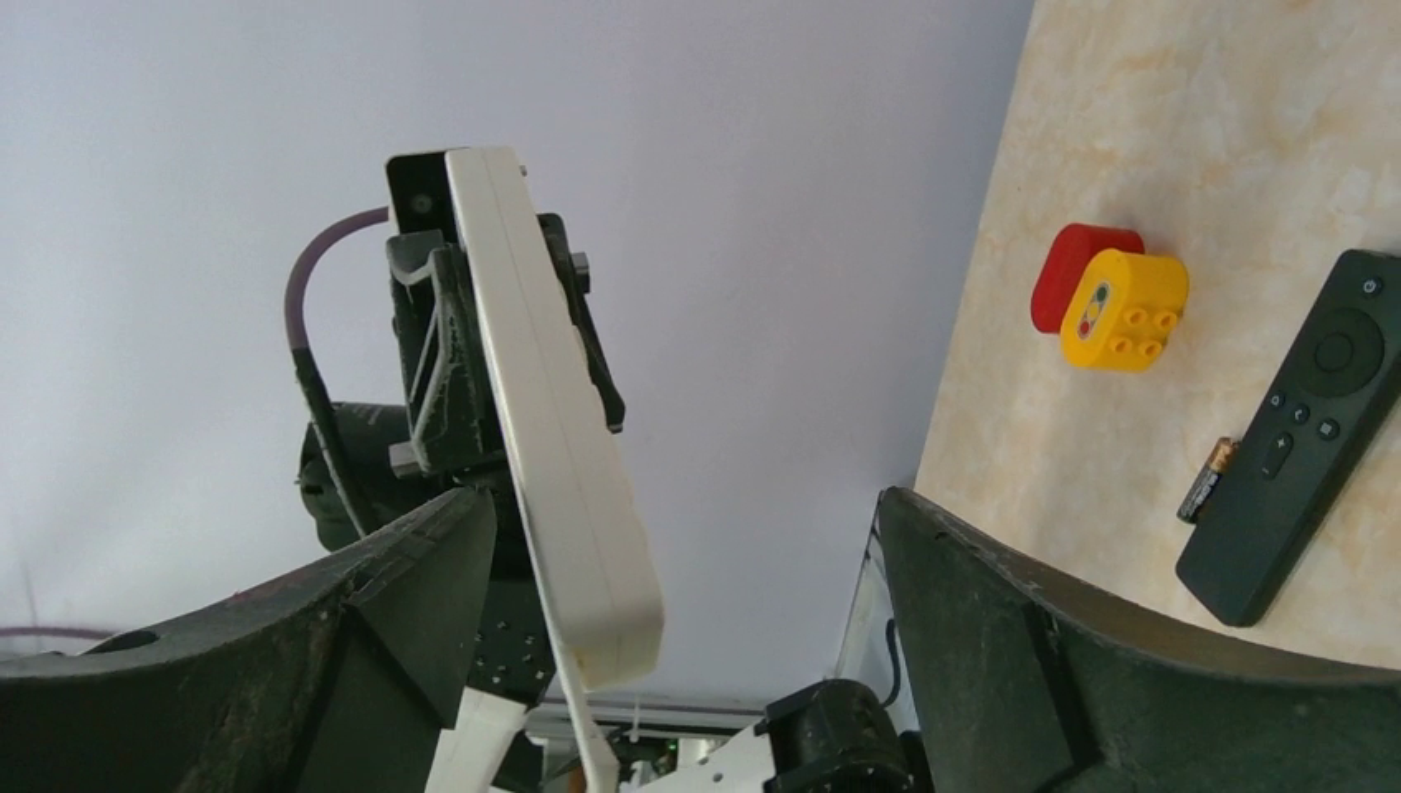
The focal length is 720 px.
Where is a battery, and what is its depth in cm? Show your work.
Position in the image: (1203, 486)
Edges: (1183, 521), (1230, 437)
Size in the image = √((1230 - 1183)² + (521 - 437)²) = 96 px
Real size ≈ 4.3 cm
Distance from the camera = focal length · real size / size in the image = 720 · 4.3 / 96 = 32.2 cm
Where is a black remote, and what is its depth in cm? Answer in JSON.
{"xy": [1335, 387], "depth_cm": 25.3}
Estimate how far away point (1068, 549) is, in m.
0.417
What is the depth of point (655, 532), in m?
0.719
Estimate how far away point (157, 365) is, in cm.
62.9
